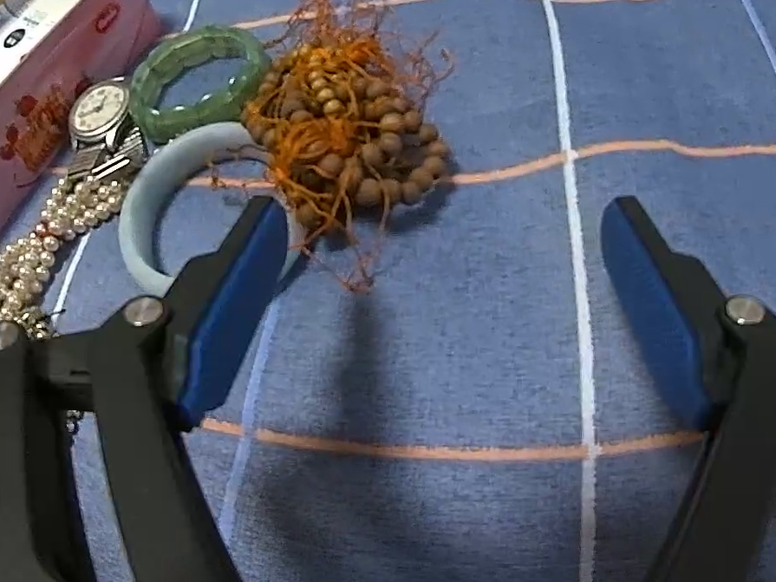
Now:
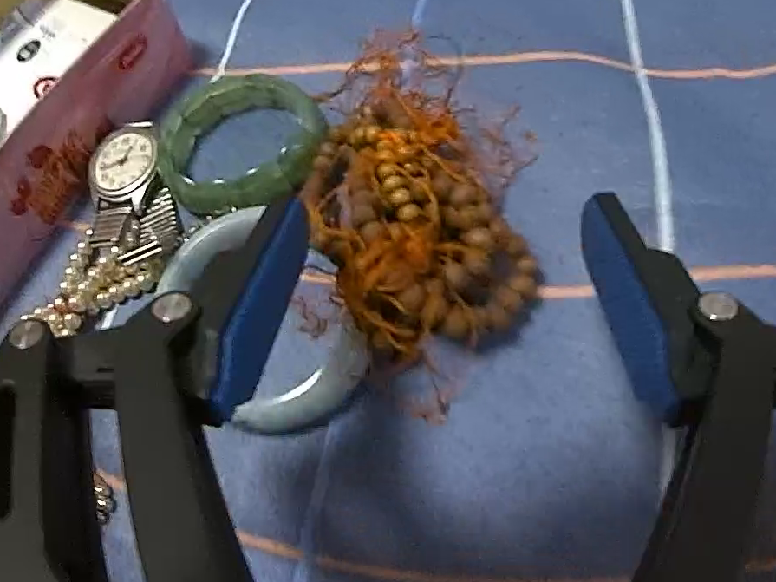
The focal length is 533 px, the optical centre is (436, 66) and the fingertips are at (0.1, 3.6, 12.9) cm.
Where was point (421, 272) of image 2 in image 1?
[340, 149]
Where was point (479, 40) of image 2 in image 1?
out of view
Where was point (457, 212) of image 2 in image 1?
[373, 104]
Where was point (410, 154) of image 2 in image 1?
[336, 65]
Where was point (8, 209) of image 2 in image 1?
out of view
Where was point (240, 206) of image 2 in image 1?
[197, 127]
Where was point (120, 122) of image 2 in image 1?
[96, 79]
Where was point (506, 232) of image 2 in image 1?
[419, 122]
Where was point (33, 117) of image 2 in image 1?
[17, 76]
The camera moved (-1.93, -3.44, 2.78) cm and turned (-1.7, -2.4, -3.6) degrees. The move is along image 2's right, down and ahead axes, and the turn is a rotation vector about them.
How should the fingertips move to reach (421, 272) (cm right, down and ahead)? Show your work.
Same point in image 1: (340, 149)
Lens distortion: small
With the camera's turn undone = (340, 149) rotated by (1.7, 2.4, 3.6) degrees = (359, 127)
Shift in y = 127 − 272 = -145 px
Pixels from centre = 127 − 66 = 61 px
Depth = (focal length × move down − pixels from centre × move ahead) ÷ shift = (533 × (-3.44) − 61 × 2.78) ÷ (-145) = (-1833.52 − 169.58) ÷ (-145) = -2003.1 ÷ (-145) = 13.8 cm
Right of the camera ≈ -0.4 cm
Down from the camera ≈ 5.6 cm
From the fingertips = (right, down, depth) − fingertips = (-0.4, 5.6, 13.8) − (0.1, 3.6, 12.9) = (-0.5, 2.0, 0.9) cm
Is that point where the fingertips would close? no
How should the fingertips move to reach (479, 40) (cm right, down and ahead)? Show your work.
Same point in image 1: out of view, so can't triangulate
Estimated depth ≈ 21.8 cm
Right of the camera = (x − centre x) × depth ÷ focal length = (479 − 436) × 21.8 ÷ 533 = 1.8 cm
Down from the camera = (y − centre y) × depth ÷ focal length = (40 − 66) × 21.8 ÷ 533 = -1.1 cm
From the fingertips = (right, down, depth) − fingertips = (1.8, -1.1, 21.8) − (0.1, 3.6, 12.9) = (1.7, -4.7, 8.9) cm
Is that point where the fingertips would close? no
